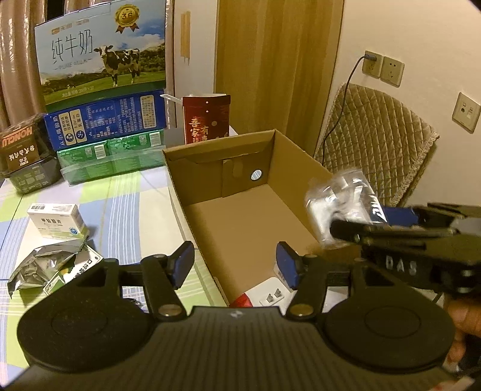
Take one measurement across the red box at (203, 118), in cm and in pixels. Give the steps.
True span ~ 9.6 cm
Edges: (184, 120), (229, 116)
Span in the image = sqrt((229 - 184)**2 + (120 - 116)**2) = 45 px
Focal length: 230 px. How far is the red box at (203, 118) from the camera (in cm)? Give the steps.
Depth = focal length * true span / span in the image = 230 * 9.6 / 45 = 49.1 cm
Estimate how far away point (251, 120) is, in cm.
75.8
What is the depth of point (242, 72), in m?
0.63
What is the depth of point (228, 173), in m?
0.41
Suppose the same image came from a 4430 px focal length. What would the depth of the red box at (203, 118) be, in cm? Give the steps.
Depth = focal length * true span / span in the image = 4430 * 9.6 / 45 = 945.1 cm
